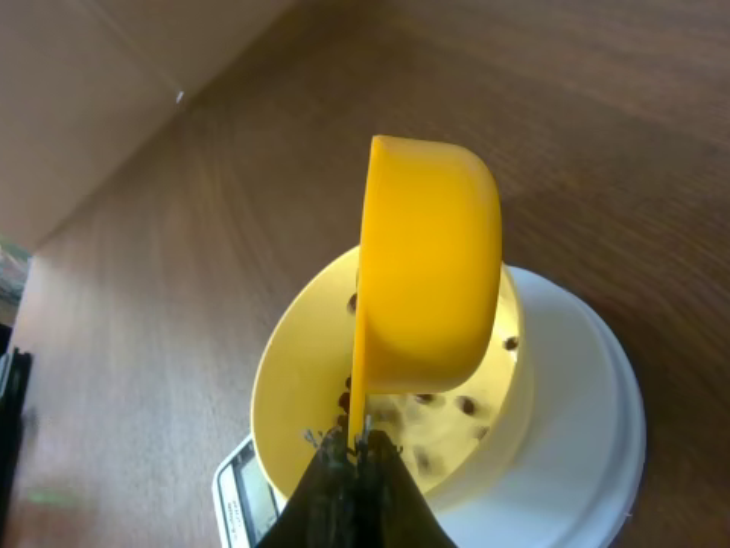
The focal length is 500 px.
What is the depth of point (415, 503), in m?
0.065
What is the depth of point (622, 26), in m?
0.345
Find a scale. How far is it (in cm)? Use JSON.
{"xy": [555, 504], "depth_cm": 16.9}
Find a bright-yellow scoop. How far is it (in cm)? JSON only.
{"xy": [431, 218], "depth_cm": 10.2}
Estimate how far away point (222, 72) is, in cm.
84.5
